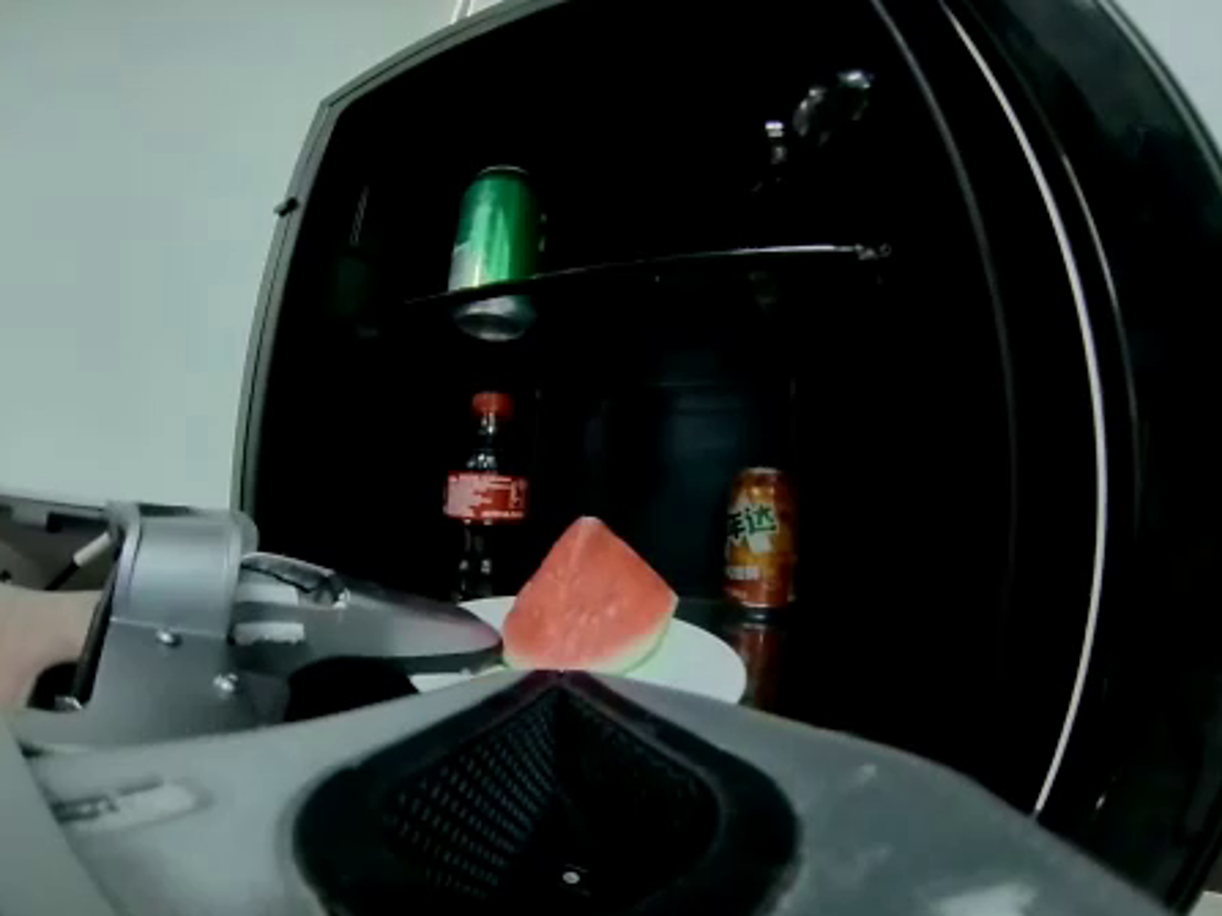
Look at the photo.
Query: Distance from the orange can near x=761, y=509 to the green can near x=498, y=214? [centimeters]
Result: 28.4 centimeters
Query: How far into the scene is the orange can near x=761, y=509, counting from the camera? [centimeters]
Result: 29.8 centimeters
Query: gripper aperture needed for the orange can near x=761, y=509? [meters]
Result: 0.053 meters
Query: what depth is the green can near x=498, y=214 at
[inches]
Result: 9.7 inches
